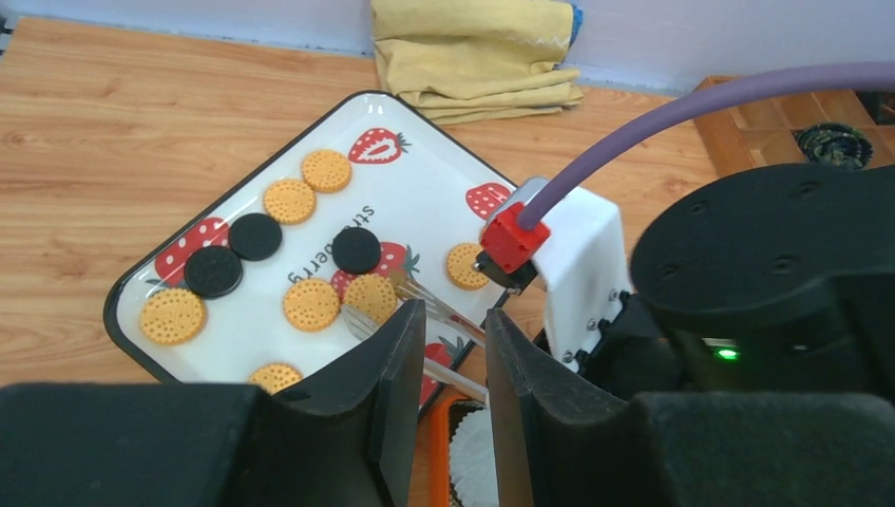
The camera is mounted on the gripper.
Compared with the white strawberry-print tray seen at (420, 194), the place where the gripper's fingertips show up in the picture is lower.
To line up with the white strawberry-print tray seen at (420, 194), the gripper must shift left.
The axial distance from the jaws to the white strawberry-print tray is 277 mm.
